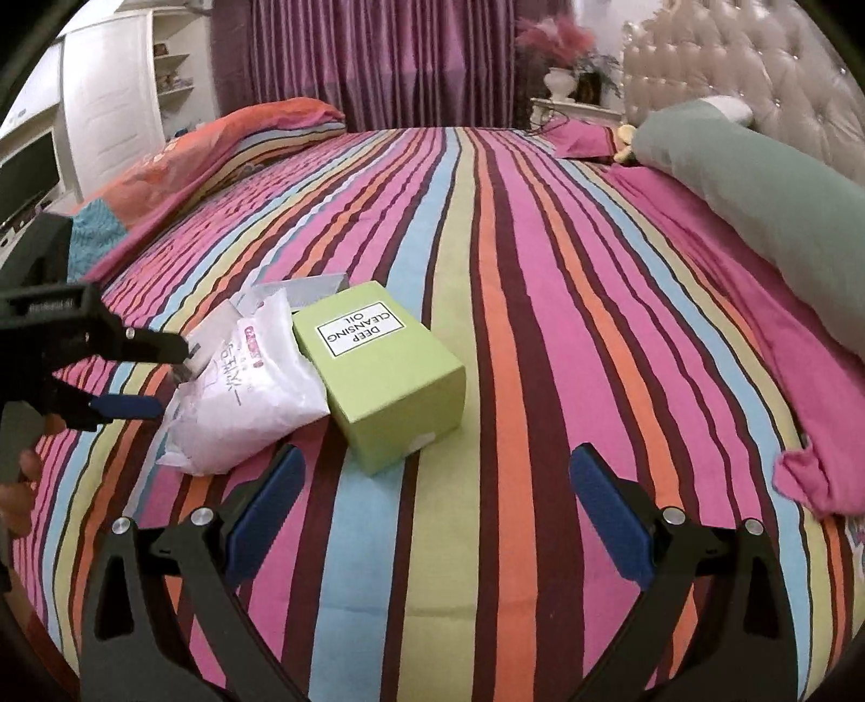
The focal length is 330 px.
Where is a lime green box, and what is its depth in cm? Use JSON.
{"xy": [383, 371], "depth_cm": 14.0}
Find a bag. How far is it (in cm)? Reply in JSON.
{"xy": [249, 398], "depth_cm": 13.6}
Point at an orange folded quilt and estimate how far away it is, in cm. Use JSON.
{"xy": [215, 152], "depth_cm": 54.3}
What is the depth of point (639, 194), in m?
0.449
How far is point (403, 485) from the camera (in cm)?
15.2
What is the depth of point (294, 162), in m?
0.738
